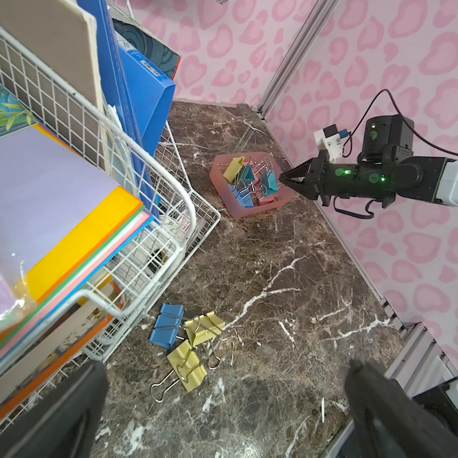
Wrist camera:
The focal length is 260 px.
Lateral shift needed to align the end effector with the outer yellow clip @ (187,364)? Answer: For the outer yellow clip @ (187,364): 4.9 centimetres left.
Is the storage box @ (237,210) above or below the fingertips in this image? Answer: In the image, the storage box @ (237,210) is above the fingertips.
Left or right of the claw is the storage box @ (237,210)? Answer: Going by the photo, right.
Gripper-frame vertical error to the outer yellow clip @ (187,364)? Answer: The up/down move of the end effector in its own frame that lines it up with the outer yellow clip @ (187,364) is 20.4 centimetres down.
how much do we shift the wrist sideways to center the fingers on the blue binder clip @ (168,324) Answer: That's 7.8 centimetres left.
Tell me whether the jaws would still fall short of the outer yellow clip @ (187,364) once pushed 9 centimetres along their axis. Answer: yes
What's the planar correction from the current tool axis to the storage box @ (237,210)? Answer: To center the storage box @ (237,210) on the tool axis, the gripper moves 2.3 centimetres right and 11.4 centimetres down.
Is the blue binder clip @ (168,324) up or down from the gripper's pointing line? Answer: In the gripper's own frame, the vertical direction toward the blue binder clip @ (168,324) is down.
